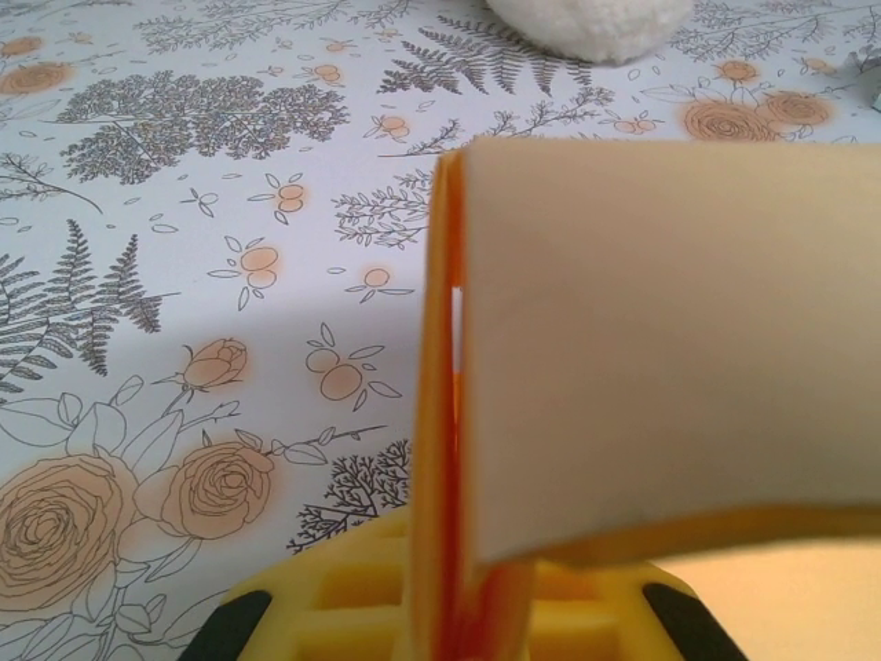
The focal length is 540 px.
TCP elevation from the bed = 0.041 m
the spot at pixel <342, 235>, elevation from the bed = 0.000 m
